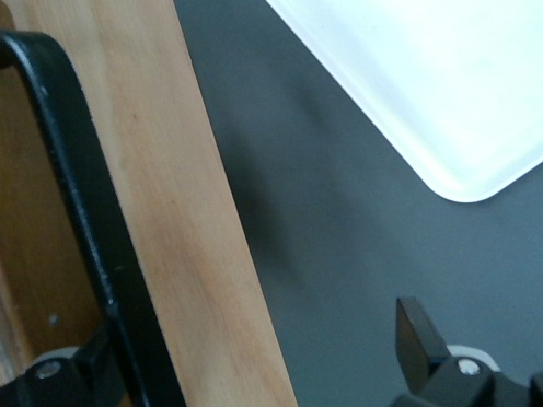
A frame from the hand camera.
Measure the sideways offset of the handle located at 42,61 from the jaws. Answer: 2.2 inches to the left
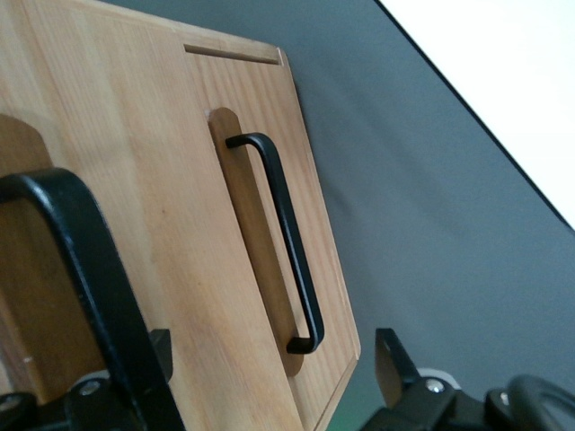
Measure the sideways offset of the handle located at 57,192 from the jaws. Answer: 2.1 inches to the left
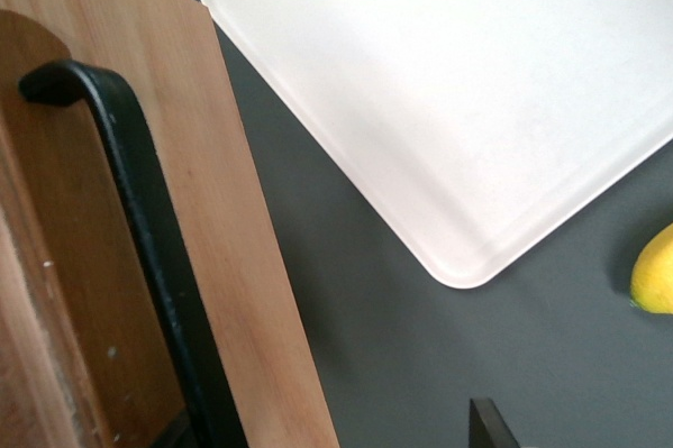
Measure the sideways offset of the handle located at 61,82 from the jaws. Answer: 2.8 inches to the left
